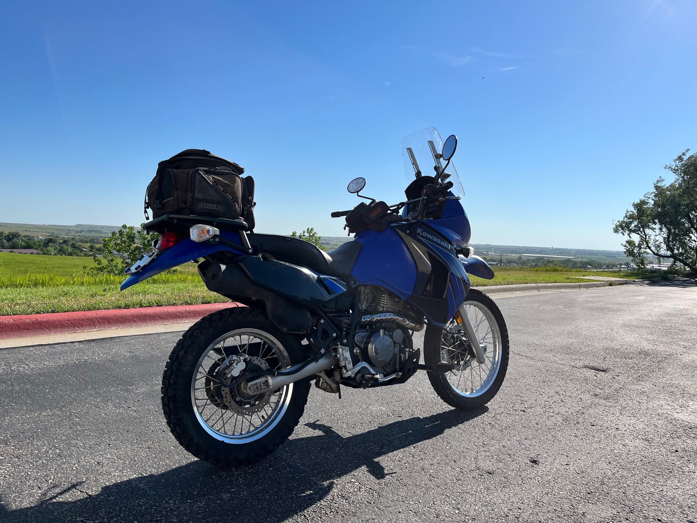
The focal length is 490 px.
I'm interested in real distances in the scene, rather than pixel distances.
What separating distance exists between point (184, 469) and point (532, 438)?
219cm

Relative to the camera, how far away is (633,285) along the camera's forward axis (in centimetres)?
1792

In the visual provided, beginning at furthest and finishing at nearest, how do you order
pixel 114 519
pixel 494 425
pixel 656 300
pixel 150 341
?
pixel 656 300
pixel 150 341
pixel 494 425
pixel 114 519

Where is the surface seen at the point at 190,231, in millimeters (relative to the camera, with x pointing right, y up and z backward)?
(-824, 154, -2531)

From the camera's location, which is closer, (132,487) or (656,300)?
(132,487)

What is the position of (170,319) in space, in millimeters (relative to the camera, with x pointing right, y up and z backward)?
(-2382, -778, -6480)

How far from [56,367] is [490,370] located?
3.76m

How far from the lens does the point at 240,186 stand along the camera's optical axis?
2.76 metres

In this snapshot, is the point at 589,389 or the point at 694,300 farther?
the point at 694,300

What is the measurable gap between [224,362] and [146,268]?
0.68 metres

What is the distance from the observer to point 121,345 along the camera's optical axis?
5.15 meters

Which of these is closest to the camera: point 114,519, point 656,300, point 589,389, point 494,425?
point 114,519

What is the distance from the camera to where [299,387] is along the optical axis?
9.68 ft

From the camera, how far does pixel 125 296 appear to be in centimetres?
700

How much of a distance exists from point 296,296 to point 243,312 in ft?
1.02

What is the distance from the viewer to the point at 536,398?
4.05m

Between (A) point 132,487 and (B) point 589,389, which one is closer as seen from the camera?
(A) point 132,487

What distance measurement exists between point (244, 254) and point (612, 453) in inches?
101

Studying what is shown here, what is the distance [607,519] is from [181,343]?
2.26 meters

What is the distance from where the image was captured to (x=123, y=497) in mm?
2332

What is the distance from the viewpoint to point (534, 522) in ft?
7.40

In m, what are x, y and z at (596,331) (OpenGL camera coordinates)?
(3.68, -1.04, -7.20)

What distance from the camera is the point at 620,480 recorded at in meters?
2.67
